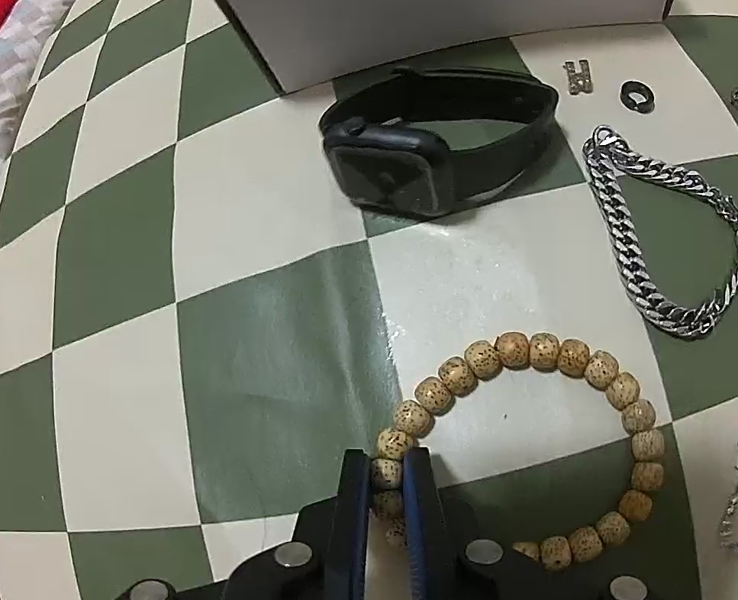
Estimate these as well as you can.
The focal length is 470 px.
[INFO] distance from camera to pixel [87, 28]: 0.281 meters.
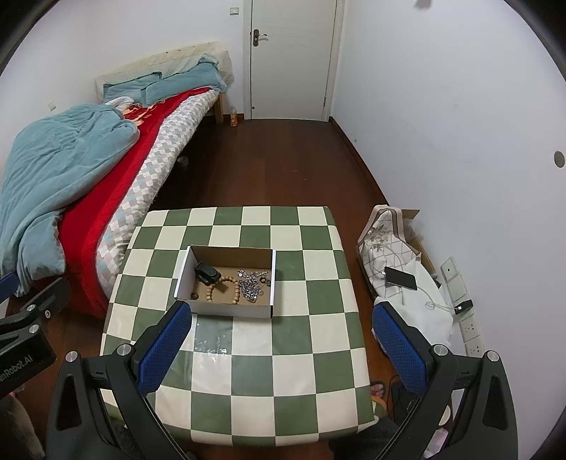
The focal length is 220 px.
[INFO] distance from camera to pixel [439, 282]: 0.759 meters.
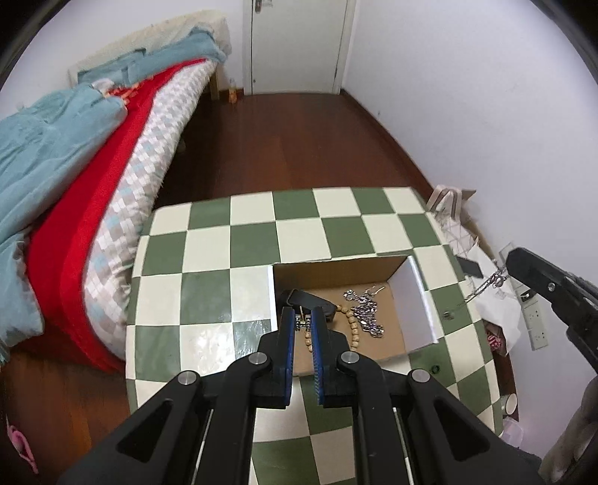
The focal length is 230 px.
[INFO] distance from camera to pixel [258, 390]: 0.062 meters.
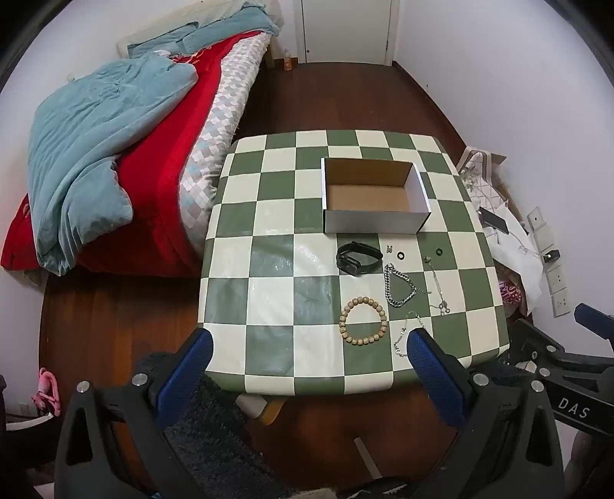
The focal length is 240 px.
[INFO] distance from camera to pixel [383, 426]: 0.626 meters.
